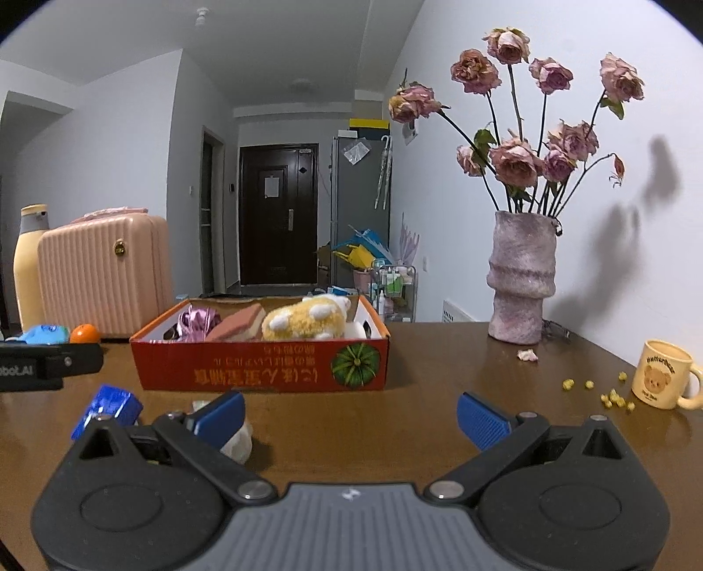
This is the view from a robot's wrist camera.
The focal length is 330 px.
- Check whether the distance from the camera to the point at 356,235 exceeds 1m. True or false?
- True.
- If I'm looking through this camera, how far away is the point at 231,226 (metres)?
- Approx. 4.306m.
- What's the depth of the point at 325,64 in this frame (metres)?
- Approx. 2.725m.
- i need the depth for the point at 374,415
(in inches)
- Approx. 13.8in.
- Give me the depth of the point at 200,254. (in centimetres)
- Approx. 332.6cm.
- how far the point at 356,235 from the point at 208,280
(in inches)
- Approx. 80.4in.
